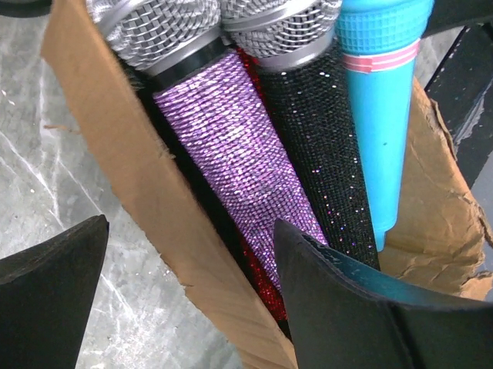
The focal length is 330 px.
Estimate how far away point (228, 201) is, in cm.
15.6
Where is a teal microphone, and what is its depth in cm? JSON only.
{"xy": [382, 24], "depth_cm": 14.3}
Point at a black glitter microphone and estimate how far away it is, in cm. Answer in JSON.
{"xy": [282, 30], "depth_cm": 12.8}
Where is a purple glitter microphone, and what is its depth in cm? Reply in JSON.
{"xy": [162, 34], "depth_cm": 12.3}
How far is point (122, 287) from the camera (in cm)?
27.5
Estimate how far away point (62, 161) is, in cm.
25.8
